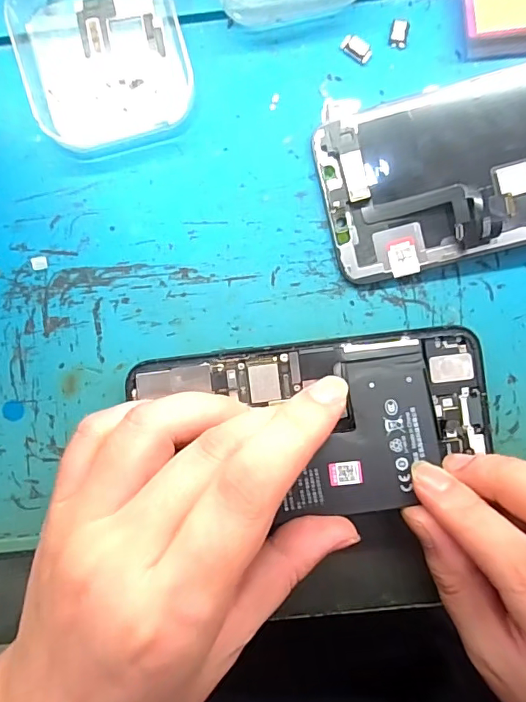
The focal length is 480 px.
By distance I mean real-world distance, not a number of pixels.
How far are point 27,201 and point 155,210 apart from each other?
53 mm

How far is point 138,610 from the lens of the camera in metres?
0.13

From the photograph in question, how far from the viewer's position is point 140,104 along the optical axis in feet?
0.65

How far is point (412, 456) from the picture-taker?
188 millimetres

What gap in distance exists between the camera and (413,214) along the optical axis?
0.20 meters

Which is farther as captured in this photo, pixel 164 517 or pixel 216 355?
pixel 216 355

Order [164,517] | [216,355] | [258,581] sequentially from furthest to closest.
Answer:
[216,355] > [258,581] > [164,517]

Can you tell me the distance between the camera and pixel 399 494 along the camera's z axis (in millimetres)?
186

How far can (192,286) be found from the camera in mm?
200

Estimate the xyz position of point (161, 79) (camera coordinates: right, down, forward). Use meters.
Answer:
(-0.041, -0.110, 0.197)

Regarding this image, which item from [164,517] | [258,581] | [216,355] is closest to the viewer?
[164,517]

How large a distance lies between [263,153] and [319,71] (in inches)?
1.57

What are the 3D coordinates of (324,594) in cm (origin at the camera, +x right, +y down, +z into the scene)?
(2.6, 10.2, 19.9)

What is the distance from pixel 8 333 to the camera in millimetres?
197

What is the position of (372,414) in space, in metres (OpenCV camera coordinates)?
(0.043, 0.025, 0.191)

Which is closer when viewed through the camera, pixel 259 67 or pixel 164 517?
pixel 164 517

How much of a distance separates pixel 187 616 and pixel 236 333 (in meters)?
0.11

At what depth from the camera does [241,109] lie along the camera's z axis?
201 millimetres

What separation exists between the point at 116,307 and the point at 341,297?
93 millimetres

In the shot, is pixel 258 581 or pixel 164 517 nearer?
pixel 164 517

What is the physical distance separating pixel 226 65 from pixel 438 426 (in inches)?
6.69

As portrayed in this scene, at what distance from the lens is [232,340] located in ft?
0.66

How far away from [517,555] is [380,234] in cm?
12.5
